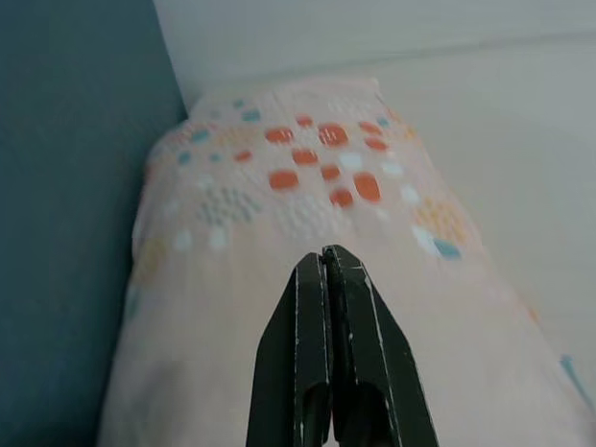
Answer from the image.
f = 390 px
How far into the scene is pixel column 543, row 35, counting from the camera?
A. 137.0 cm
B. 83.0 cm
B
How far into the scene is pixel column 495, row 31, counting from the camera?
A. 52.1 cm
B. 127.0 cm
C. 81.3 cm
C
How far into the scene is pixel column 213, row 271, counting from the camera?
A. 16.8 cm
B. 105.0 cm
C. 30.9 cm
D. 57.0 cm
C
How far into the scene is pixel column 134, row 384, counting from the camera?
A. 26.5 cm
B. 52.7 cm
A
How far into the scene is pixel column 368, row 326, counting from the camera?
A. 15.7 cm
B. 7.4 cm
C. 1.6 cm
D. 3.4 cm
B
